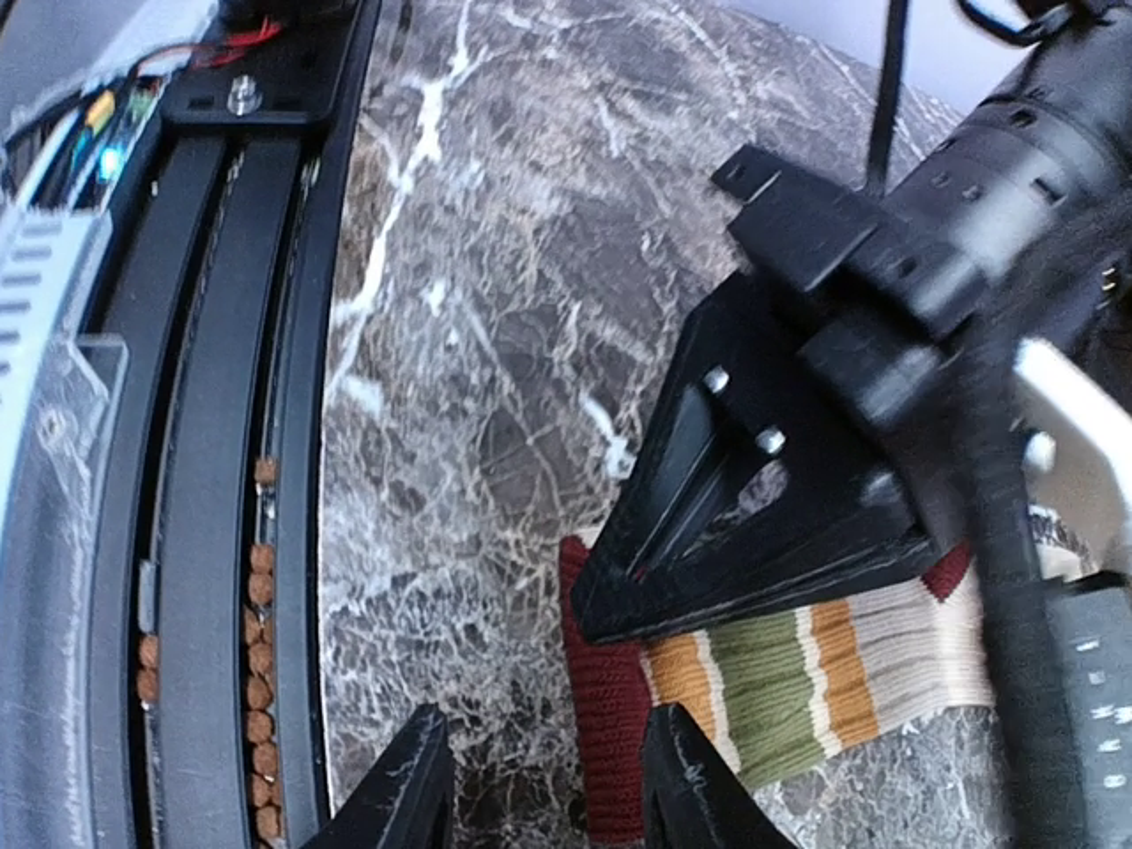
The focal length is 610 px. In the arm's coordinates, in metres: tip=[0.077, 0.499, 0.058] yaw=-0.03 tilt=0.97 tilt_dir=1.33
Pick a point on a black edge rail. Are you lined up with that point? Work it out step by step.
Black edge rail: at (151, 292)
Going straight down, the gripper lands at: (495, 730)
Error right in the picture: about -0.114 m
Error up in the picture: about 0.111 m
Picture right, in the arm's axes = (cos(yaw), sin(yaw)) = (cos(-0.03), sin(-0.03)) = (1.000, -0.030)
Picture up, in the arm's axes = (-sin(yaw), cos(yaw)) = (0.030, 1.000)
Move = error right * picture right + error up * picture up = -0.114 * (1.000, -0.030) + 0.111 * (0.030, 1.000) = (-0.111, 0.114) m
Target = tip + move = (0.077, 0.499) + (-0.111, 0.114) = (-0.034, 0.613) m
Distance to move = sqrt((-0.111)^2 + 0.114^2) = 0.159 m
Lined up (within 0.02 m)? 0.159 >= 0.02, so no
